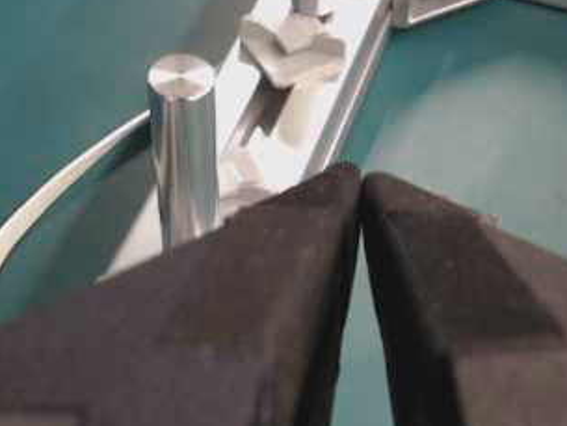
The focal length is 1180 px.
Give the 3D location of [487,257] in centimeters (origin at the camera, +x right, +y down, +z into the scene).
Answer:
(2.0, 0.4, 11.8)

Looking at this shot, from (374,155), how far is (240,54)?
0.153 ft

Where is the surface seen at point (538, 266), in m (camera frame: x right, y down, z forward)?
(0.025, 0.005, 0.114)

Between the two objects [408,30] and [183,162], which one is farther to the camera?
[408,30]

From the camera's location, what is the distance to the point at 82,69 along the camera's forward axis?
0.315m

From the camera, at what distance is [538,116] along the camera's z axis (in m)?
0.312

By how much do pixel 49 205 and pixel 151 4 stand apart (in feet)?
0.249

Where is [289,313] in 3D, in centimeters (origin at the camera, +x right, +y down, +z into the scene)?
(0.0, 0.9, 10.2)

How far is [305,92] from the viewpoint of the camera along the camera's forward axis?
274mm

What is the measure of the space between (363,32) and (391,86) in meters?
0.029

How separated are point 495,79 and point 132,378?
0.244m

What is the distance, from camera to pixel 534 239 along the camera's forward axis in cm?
28.6

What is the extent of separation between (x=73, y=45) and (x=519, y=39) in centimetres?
12.4

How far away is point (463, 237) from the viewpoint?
0.126 m

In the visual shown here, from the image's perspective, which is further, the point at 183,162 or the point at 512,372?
the point at 183,162

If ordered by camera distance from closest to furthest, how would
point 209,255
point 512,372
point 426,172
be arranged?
point 512,372
point 209,255
point 426,172

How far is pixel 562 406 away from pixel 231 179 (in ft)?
0.548

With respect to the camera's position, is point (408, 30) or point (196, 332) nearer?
point (196, 332)

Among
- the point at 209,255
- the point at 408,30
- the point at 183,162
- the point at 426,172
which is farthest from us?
the point at 408,30

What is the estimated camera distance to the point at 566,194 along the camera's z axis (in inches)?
11.63

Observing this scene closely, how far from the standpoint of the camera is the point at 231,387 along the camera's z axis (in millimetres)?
90

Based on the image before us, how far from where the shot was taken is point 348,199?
152 millimetres

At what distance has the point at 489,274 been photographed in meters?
0.112
